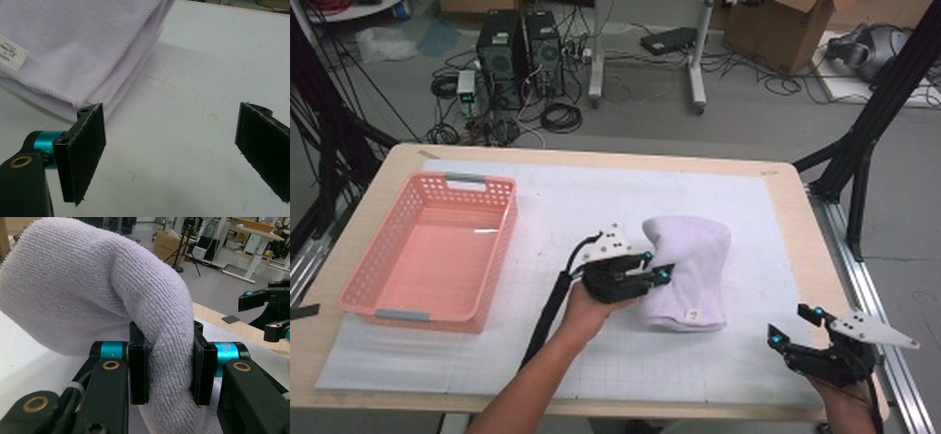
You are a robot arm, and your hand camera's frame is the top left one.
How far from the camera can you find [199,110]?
20.0cm

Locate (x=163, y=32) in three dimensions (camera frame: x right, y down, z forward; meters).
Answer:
(0.031, -0.128, 0.331)

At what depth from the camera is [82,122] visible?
0.080 meters

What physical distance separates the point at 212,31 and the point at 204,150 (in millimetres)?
239

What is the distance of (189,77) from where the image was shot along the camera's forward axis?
0.240 metres

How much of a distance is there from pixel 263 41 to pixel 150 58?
7.02 inches

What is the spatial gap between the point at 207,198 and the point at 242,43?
24.6cm

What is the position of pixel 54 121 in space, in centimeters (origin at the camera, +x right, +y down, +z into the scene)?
(-9.1, 1.3, 20.1)

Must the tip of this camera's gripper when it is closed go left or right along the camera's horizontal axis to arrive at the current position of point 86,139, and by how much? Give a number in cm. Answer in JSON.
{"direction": "left", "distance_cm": 3.5}

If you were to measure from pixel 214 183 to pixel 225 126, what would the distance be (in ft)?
0.195

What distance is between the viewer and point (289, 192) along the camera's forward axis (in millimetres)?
68

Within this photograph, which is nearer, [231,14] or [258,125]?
[258,125]

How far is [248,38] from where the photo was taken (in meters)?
0.304

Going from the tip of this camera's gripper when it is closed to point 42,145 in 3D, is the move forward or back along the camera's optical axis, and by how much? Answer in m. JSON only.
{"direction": "back", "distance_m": 0.039}

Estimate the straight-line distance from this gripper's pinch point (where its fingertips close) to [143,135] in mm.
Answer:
73

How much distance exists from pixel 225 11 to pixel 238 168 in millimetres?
347

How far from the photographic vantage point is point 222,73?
0.242 metres

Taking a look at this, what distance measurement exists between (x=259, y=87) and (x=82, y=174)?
217 mm

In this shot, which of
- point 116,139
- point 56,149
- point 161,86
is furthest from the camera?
point 161,86

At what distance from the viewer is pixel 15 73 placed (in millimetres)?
190

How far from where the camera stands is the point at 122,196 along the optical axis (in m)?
0.144

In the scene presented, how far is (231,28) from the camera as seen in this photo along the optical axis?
1.084 feet

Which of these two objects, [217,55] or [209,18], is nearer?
[217,55]

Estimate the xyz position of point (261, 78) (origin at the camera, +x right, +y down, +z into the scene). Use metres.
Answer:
(0.140, -0.036, 0.231)

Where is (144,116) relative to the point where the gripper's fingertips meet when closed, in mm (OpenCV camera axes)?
(-12, 1, 87)

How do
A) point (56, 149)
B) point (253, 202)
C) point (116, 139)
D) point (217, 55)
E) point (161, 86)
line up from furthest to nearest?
1. point (217, 55)
2. point (161, 86)
3. point (116, 139)
4. point (253, 202)
5. point (56, 149)
